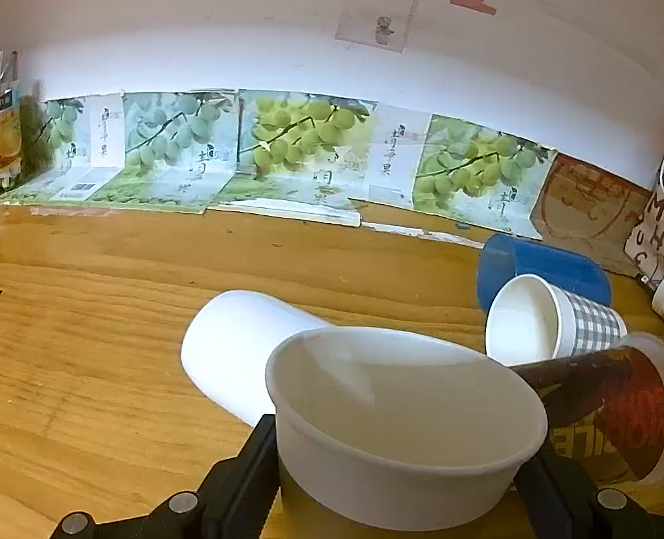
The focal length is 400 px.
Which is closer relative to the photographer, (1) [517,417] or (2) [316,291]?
(1) [517,417]

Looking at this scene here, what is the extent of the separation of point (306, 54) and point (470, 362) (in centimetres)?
38.3

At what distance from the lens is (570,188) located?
1.429 feet

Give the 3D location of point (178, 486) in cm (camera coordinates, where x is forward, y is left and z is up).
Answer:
(15.9, 7.6, -9.8)

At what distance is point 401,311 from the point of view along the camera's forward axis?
287 millimetres

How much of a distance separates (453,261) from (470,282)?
0.103ft

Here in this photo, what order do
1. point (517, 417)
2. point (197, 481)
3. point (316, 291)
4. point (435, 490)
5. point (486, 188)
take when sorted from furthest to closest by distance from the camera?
point (486, 188) → point (316, 291) → point (197, 481) → point (517, 417) → point (435, 490)

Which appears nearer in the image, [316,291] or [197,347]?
[197,347]

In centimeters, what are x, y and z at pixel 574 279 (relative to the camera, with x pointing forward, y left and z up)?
(25.7, -17.6, -0.4)

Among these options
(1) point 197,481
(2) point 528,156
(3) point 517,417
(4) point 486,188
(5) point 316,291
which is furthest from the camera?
(4) point 486,188

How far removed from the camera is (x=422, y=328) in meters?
0.274

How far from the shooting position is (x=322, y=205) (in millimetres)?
414

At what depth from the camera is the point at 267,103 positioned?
0.418m

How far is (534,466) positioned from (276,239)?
29.8cm

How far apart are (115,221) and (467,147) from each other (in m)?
0.380

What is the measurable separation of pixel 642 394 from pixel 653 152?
43.2 centimetres

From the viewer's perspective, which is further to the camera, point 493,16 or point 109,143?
point 109,143

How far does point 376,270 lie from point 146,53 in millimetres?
367

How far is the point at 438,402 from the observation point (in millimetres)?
101

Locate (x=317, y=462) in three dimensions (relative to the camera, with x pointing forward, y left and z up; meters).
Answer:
(0.070, 0.004, -0.036)

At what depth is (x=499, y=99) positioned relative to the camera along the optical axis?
39.1cm

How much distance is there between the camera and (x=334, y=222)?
385 millimetres

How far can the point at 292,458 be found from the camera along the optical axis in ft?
0.254
